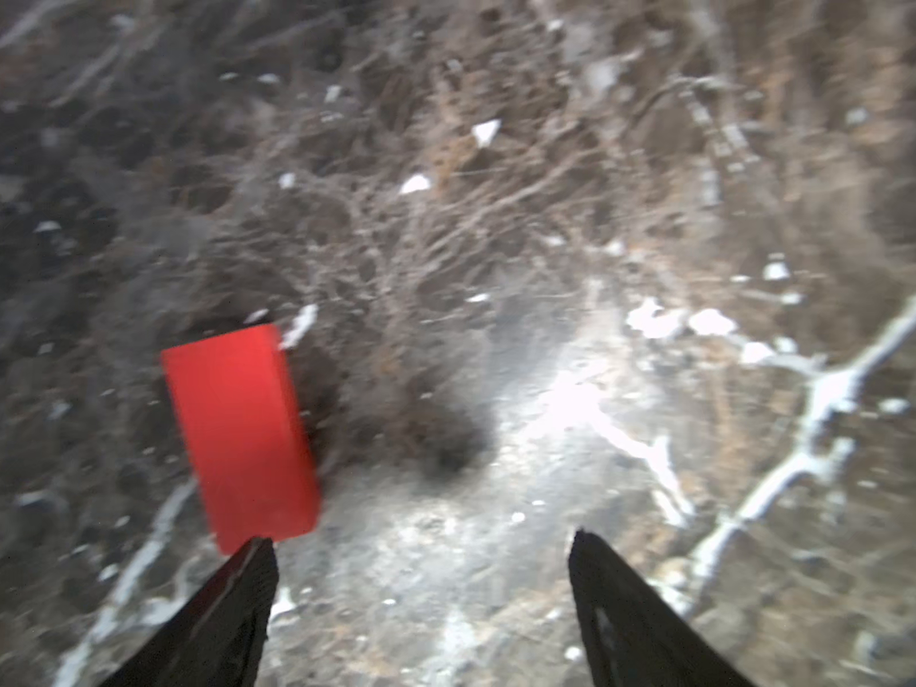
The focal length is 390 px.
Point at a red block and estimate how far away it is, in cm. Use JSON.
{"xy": [229, 382], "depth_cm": 11.1}
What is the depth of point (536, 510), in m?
0.135
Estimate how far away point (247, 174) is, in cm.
12.2
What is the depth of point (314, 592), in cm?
13.2
